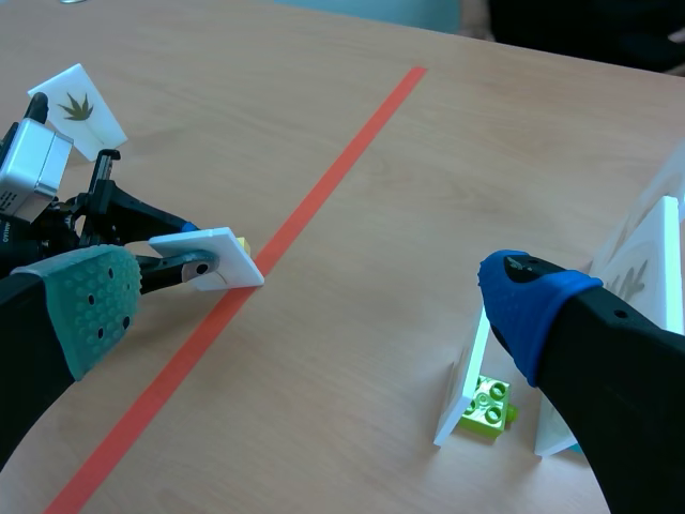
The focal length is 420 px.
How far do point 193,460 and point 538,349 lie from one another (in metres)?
0.27

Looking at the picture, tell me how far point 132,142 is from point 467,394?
467 mm

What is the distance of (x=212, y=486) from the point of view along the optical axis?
0.897 ft

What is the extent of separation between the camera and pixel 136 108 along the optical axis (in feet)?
1.73

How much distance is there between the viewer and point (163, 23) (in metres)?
0.66

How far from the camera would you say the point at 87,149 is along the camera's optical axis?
0.46 meters

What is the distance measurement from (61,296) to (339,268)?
0.929ft

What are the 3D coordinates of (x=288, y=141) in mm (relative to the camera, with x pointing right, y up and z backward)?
(-68, 126, -468)

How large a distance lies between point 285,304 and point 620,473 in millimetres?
295

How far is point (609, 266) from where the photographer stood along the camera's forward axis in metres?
0.25

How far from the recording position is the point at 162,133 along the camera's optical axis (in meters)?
0.49

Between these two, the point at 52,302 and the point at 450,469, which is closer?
the point at 52,302

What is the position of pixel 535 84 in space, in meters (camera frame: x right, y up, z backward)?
(0.224, 0.206, -0.499)

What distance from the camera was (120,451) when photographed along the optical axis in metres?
0.29

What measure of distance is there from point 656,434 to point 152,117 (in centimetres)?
57.1

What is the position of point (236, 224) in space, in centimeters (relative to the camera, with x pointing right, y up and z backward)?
(-10.9, 2.9, -40.3)

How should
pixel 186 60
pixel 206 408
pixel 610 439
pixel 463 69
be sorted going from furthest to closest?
1. pixel 186 60
2. pixel 463 69
3. pixel 206 408
4. pixel 610 439

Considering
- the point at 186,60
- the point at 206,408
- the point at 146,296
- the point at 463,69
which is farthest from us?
the point at 186,60

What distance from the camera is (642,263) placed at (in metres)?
0.19

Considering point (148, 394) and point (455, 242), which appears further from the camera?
point (455, 242)

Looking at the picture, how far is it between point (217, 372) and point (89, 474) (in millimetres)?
105

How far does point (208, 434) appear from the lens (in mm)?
293

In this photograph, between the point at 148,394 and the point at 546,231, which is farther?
the point at 546,231
